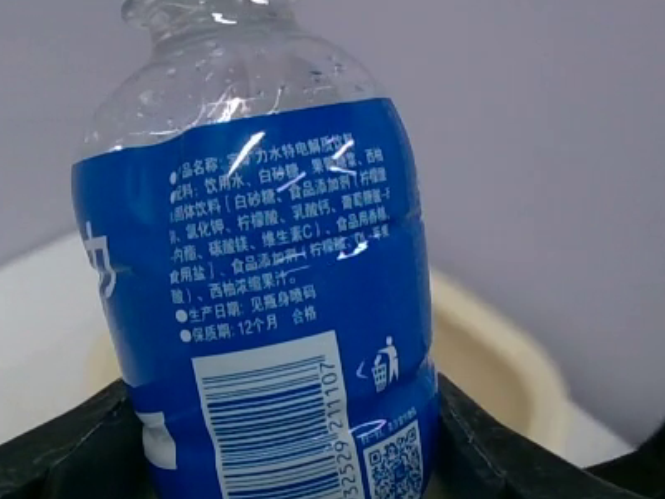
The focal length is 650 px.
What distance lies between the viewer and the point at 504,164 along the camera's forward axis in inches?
27.72

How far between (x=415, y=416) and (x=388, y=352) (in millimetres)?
13

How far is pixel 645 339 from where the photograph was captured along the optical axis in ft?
2.245

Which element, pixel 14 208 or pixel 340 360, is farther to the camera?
pixel 14 208

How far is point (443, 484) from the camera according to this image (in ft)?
0.260

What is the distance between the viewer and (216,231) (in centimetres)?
9.5

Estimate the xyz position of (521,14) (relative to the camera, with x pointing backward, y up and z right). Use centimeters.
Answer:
(-63.5, 22.0, 17.8)

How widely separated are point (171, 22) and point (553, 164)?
0.617 m

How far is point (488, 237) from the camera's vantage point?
750mm

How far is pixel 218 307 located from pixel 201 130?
26 millimetres

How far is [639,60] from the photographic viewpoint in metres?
0.592

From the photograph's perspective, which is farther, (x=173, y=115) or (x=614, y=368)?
(x=614, y=368)

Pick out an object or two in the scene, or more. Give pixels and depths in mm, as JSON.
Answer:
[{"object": "bottle", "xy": [264, 320], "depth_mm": 96}]

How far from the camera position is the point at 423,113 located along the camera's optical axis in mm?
736

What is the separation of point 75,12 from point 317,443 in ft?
1.763

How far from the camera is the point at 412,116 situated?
2.447ft

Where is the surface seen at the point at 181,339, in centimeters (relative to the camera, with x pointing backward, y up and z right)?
(-9.7, -1.4, -2.3)

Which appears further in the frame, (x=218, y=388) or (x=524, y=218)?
(x=524, y=218)
